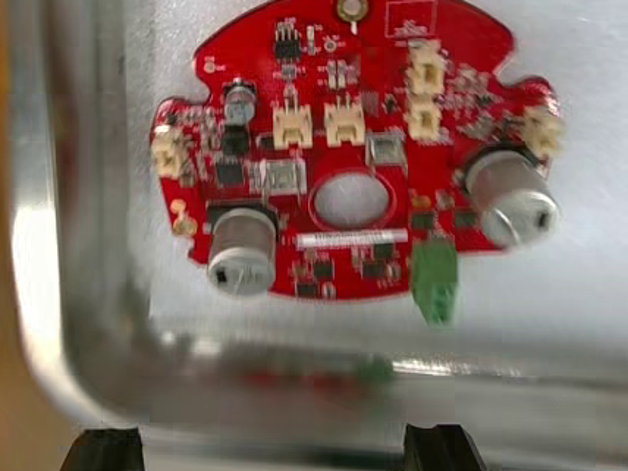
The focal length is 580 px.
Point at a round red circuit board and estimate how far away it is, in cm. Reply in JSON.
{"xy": [351, 159], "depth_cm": 13.1}
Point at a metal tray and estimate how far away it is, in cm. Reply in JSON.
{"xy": [49, 307], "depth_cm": 13.6}
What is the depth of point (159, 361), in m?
0.16
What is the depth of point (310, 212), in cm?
14.2
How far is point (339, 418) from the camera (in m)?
0.16
